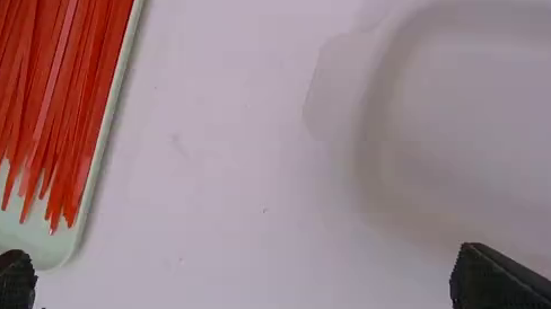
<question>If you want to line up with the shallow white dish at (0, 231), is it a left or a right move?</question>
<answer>left</answer>
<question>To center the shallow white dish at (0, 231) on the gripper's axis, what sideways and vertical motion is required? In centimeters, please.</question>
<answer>left 19.0; down 16.2</answer>
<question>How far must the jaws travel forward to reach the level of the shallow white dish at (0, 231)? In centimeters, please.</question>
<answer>19.6</answer>
